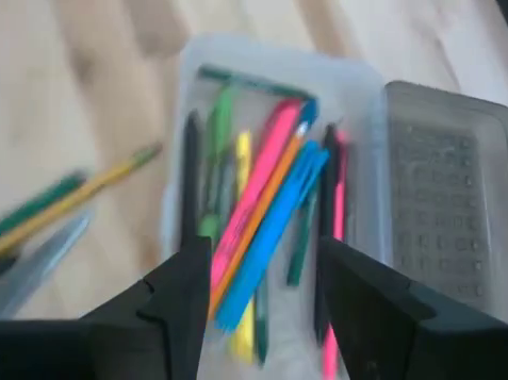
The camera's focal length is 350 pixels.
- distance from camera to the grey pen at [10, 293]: 17.7 centimeters
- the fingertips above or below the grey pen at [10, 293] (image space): above
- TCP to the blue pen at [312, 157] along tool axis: 12.2 centimeters
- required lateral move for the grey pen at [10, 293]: left
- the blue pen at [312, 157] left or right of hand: right
